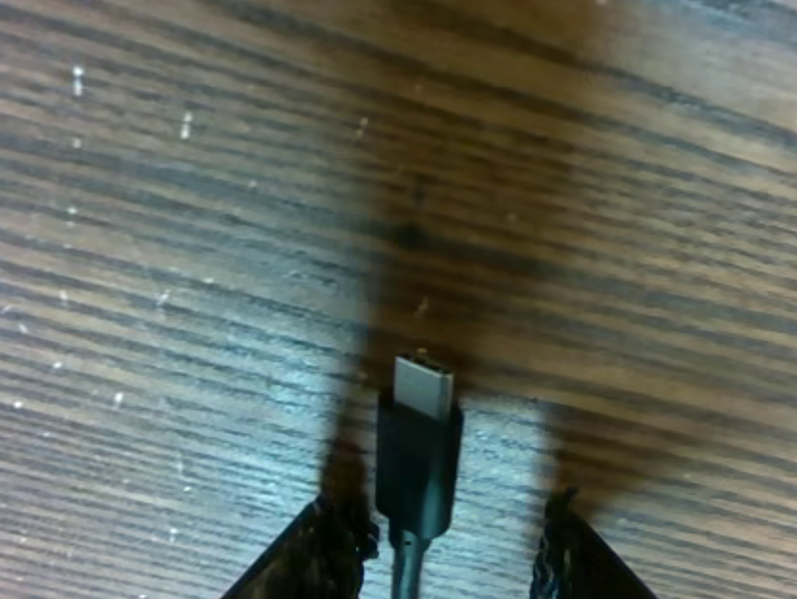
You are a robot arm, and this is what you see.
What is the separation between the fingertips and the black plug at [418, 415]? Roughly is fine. 2 cm
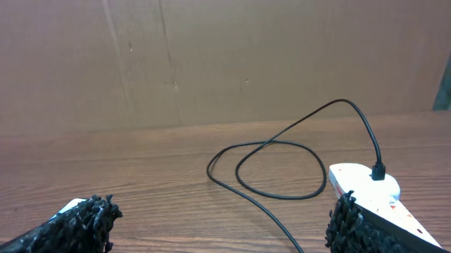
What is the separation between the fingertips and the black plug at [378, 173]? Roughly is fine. 27 cm
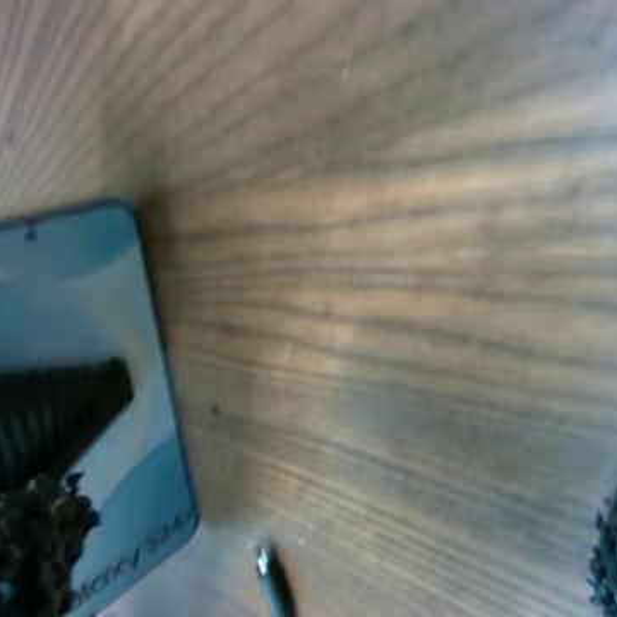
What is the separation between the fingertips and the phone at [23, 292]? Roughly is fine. 13 cm
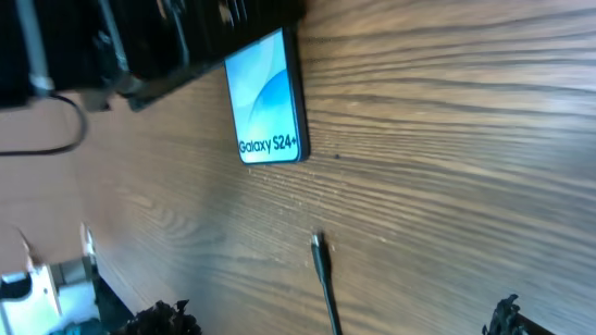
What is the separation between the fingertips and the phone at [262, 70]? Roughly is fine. 19 cm
